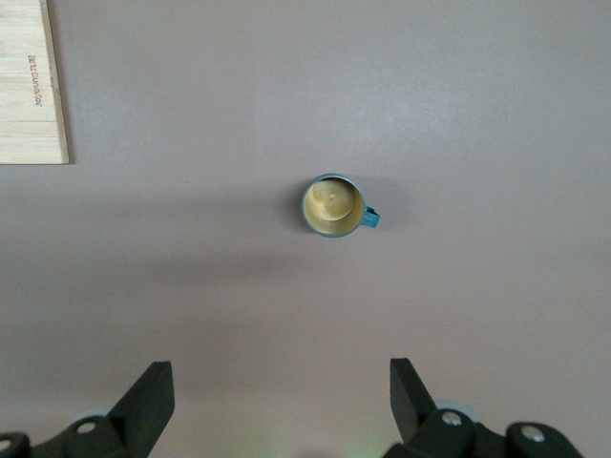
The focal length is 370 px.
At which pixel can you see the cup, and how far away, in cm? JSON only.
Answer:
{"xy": [333, 204], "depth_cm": 56.9}

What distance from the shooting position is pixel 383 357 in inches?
24.61

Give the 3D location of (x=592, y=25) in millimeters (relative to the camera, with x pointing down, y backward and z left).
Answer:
(-278, -498, -386)

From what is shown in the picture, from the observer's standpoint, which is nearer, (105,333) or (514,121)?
(514,121)

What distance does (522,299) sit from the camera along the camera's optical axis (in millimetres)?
591

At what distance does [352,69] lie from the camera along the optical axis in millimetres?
525

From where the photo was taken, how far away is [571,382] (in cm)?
61.9

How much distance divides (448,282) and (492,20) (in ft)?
1.260

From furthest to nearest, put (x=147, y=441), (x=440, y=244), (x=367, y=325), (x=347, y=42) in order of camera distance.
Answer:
(x=367, y=325) > (x=440, y=244) > (x=347, y=42) > (x=147, y=441)

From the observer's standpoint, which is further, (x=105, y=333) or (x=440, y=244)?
(x=105, y=333)

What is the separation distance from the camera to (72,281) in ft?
2.034

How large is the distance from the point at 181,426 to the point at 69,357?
0.777ft

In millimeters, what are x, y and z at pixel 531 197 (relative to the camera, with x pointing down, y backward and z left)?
(-49, -554, -338)

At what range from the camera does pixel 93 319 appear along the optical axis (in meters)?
0.634

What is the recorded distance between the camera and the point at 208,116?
0.550 meters

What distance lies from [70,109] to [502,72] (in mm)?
637

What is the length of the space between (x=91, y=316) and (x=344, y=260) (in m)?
0.446

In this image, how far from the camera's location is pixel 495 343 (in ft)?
2.002
